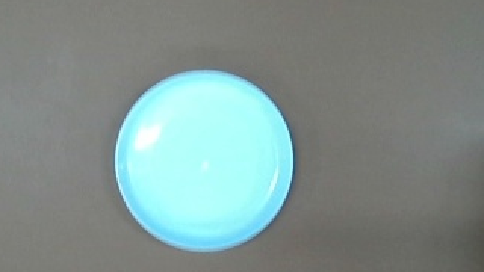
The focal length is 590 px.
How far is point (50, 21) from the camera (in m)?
0.624
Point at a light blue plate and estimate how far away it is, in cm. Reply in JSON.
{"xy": [203, 154], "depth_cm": 62.3}
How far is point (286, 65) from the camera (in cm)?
62.7
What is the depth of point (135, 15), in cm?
62.4
